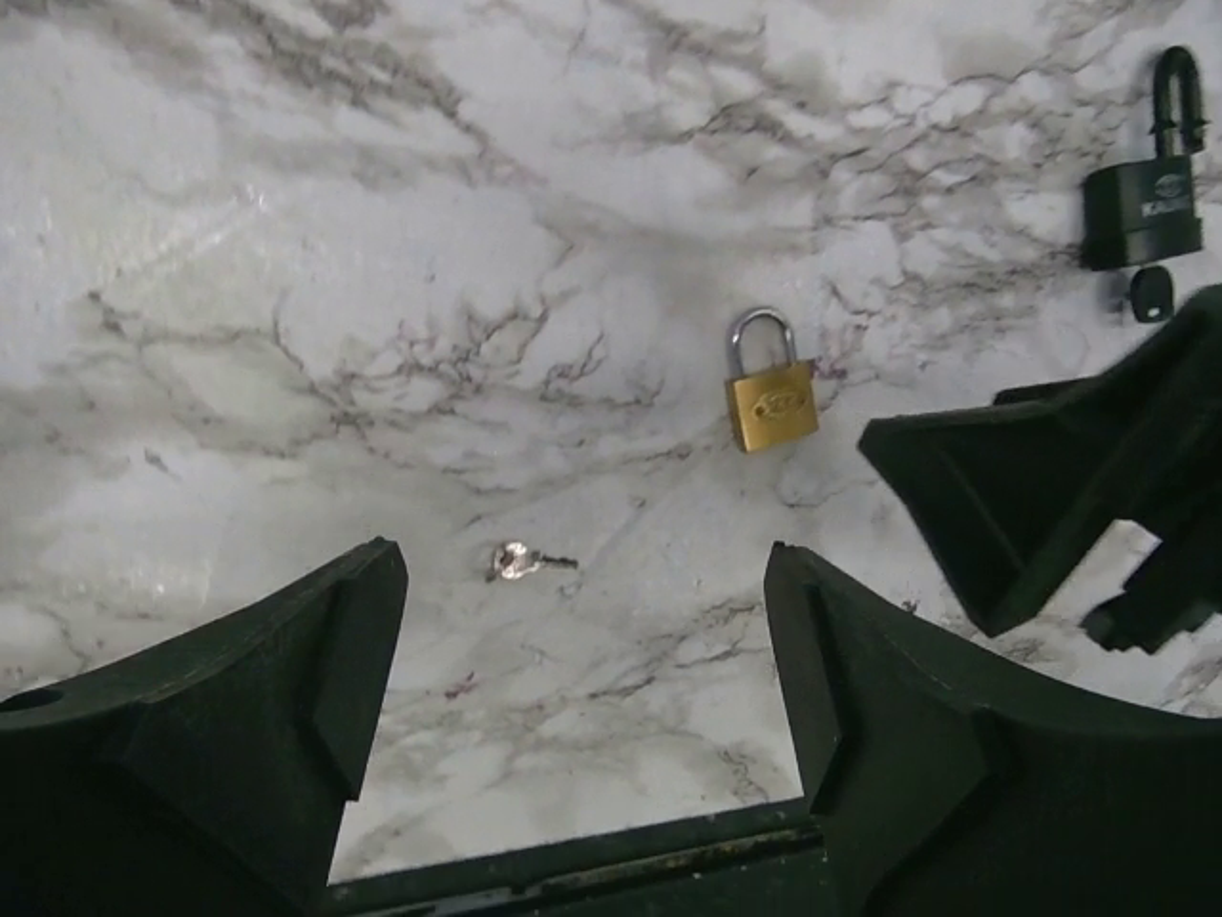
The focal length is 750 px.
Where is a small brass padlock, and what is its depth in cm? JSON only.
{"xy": [774, 411], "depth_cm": 31.3}
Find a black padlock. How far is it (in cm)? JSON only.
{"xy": [1142, 220], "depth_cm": 35.2}
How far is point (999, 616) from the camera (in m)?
0.197
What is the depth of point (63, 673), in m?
0.248
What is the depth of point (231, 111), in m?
0.239
